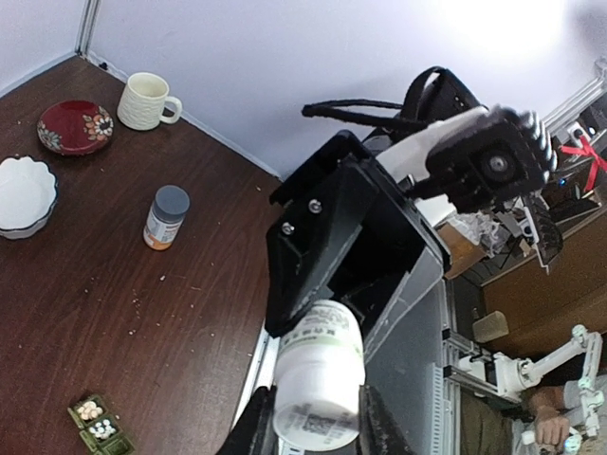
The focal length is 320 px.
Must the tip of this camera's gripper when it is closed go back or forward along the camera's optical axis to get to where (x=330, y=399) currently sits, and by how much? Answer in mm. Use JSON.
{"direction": "back", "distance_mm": 18}

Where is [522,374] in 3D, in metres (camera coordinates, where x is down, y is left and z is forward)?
(0.424, -0.644, 0.774)

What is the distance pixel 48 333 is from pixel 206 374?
23.7cm

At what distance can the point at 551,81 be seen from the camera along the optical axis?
49.5cm

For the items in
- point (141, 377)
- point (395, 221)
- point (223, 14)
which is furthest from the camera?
point (223, 14)

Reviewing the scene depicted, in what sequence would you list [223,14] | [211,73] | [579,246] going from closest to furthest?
[223,14]
[211,73]
[579,246]

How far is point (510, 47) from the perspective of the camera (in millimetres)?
478

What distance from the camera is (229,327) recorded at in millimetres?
487

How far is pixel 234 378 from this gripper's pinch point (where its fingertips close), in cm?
40.6

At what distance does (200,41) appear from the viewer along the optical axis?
1.937 ft

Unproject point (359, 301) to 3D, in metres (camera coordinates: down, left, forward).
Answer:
(0.033, -0.024, 0.158)

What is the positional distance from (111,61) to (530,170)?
3.023 feet

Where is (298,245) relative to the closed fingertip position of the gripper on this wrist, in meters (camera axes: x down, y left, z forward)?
(-0.048, 0.008, 0.070)

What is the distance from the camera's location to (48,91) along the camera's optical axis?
1.557 feet

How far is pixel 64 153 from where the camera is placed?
431 mm

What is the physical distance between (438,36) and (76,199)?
71.9cm

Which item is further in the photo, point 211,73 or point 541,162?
point 211,73

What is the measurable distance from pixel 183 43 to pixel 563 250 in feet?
10.053

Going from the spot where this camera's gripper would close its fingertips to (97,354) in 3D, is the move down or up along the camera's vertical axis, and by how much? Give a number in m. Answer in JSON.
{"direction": "down", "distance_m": 0.106}

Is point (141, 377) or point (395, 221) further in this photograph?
point (141, 377)

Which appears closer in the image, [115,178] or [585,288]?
[115,178]

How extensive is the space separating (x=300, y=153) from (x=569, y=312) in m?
2.476

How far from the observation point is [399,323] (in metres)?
0.728

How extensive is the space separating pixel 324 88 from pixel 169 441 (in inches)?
27.32

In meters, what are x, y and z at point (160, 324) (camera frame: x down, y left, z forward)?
(0.130, 0.224, 0.424)

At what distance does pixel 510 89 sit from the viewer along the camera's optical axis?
538 mm

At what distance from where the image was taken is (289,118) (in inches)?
27.46
